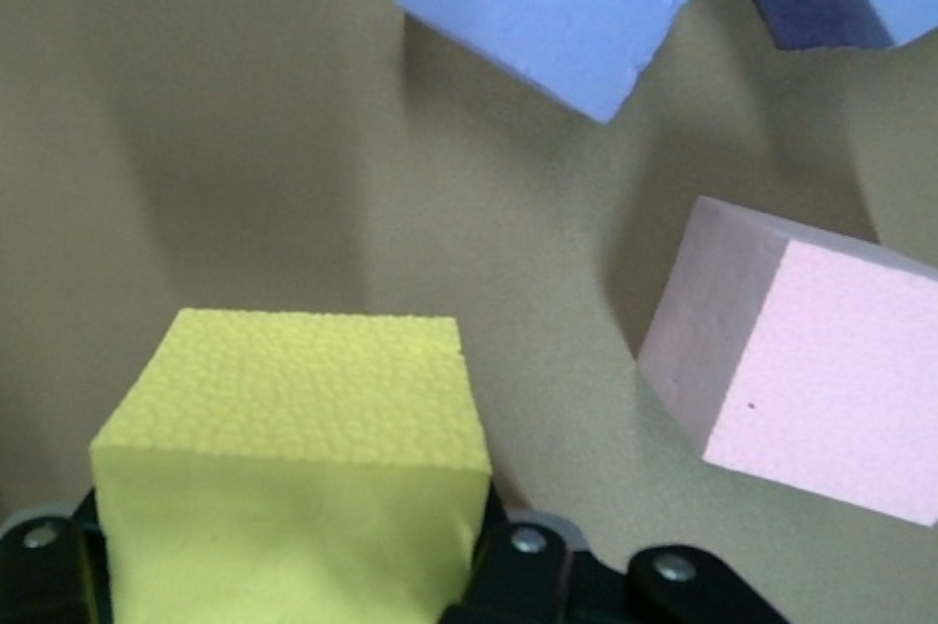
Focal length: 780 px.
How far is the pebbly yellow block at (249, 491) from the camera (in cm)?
11.4
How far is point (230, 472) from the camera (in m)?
0.113
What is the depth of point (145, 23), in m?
0.251
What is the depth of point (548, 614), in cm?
9.2
